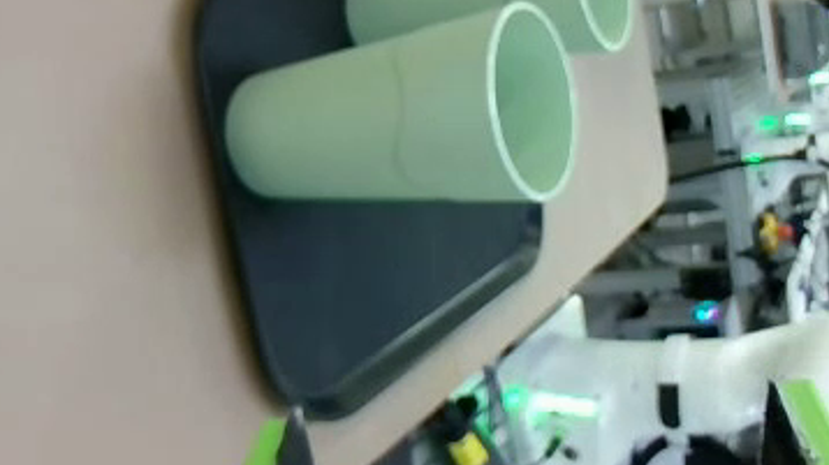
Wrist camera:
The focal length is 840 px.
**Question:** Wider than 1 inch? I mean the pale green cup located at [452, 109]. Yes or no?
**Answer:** Yes

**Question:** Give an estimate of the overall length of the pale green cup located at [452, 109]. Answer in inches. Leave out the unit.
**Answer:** 6.8

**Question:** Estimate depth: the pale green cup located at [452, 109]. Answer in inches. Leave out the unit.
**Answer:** 13.1

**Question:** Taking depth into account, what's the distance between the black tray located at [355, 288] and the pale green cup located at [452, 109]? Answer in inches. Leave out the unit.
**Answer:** 7.9

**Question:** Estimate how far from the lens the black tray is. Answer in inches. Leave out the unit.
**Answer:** 19.3

